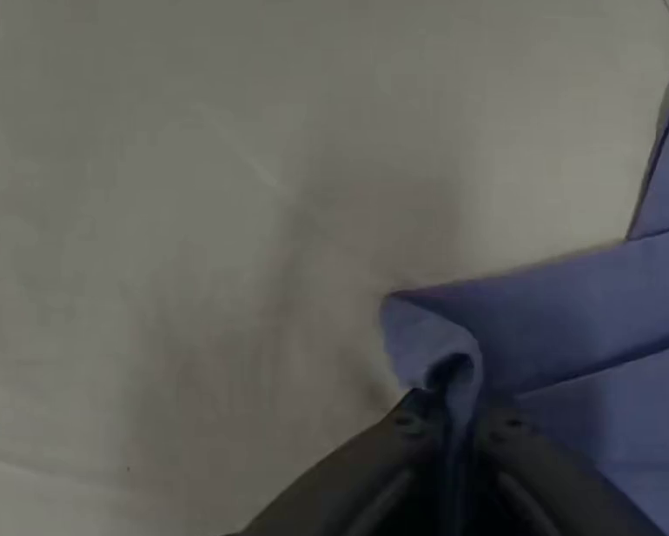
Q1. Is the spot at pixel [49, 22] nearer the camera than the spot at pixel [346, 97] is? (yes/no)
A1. no

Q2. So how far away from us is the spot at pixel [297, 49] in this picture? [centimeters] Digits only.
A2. 16.1

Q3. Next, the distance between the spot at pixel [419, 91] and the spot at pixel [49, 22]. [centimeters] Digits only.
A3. 16.8

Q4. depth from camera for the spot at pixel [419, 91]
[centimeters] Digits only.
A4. 15.1

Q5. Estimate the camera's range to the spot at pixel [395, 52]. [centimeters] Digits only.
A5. 15.8

